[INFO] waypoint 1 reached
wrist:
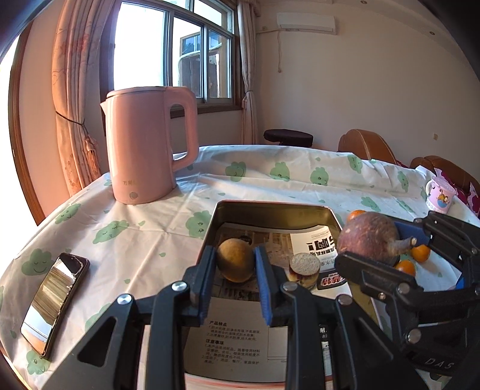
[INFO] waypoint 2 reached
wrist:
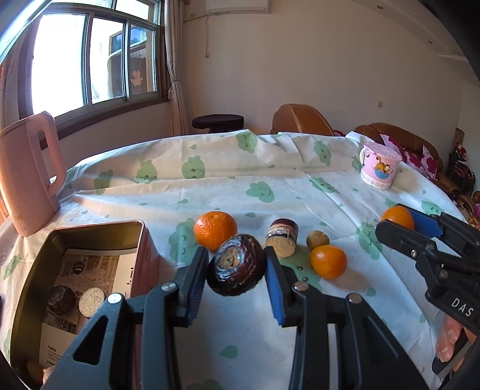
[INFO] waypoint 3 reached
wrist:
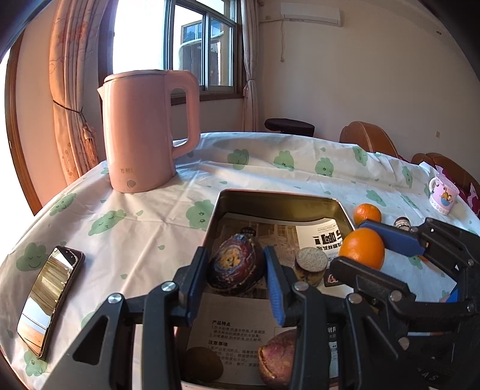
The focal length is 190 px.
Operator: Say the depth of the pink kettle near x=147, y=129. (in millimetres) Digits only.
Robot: 259
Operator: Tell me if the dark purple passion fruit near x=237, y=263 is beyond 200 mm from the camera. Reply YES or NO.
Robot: NO
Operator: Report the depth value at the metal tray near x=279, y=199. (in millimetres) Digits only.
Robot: 218
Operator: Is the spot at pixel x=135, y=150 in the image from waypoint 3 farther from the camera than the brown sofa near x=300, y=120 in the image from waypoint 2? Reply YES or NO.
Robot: NO
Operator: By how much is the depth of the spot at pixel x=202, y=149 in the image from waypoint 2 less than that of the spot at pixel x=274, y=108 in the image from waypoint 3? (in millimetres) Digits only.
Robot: 1892
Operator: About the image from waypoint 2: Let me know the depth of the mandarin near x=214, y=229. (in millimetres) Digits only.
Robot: 182
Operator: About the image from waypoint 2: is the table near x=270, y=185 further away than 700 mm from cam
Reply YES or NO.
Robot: NO
